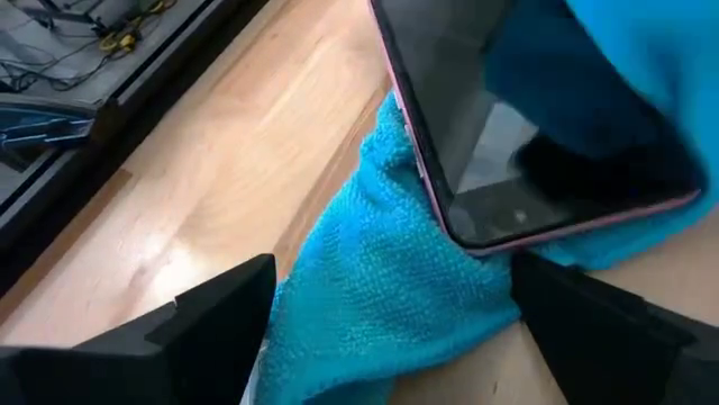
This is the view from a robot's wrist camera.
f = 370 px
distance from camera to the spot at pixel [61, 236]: 0.161 m.
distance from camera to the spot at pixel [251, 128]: 0.171 m.
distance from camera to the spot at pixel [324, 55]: 0.188 m.
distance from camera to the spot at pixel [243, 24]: 0.220 m.
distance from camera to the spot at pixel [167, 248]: 0.145 m.
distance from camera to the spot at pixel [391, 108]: 0.125 m.
